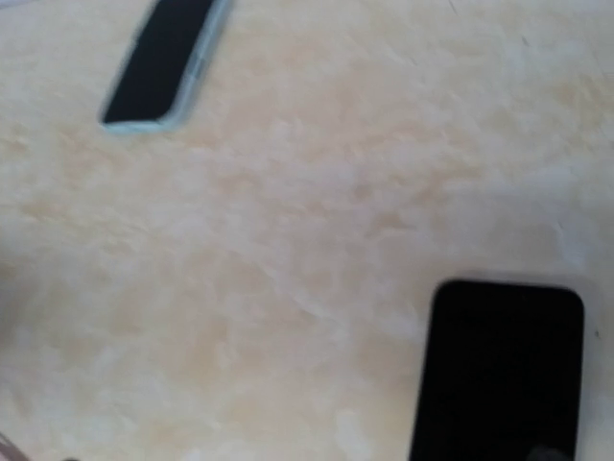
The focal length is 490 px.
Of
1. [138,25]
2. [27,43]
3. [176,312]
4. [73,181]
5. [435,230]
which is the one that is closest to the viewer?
[435,230]

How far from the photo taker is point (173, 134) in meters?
0.334

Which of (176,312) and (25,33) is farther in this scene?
(25,33)

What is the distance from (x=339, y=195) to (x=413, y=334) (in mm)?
89

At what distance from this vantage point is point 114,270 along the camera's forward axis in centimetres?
29.7

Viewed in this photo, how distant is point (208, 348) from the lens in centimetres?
25.6

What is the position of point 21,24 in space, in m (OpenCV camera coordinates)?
(-0.329, -0.241, 0.501)

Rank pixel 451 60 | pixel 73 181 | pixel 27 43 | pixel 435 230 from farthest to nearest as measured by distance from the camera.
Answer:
pixel 27 43 → pixel 73 181 → pixel 451 60 → pixel 435 230

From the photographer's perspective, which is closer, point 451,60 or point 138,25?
point 451,60

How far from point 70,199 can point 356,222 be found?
0.703 ft

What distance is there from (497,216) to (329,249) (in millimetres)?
89

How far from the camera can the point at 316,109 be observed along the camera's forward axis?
306 millimetres

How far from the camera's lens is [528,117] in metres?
0.259

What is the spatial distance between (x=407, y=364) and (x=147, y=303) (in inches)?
6.02

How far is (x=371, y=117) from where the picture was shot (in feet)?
0.951

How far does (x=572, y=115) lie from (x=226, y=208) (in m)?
0.208

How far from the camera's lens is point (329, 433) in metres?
0.218

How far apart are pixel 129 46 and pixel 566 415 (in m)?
0.418

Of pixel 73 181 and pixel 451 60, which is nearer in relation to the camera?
pixel 451 60

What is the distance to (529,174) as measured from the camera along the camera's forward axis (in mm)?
244

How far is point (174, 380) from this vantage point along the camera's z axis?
9.95 inches

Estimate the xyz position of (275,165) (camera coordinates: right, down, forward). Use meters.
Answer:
(-0.016, -0.040, 0.295)

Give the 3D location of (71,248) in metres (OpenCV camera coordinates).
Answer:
(-0.159, 0.012, 0.317)
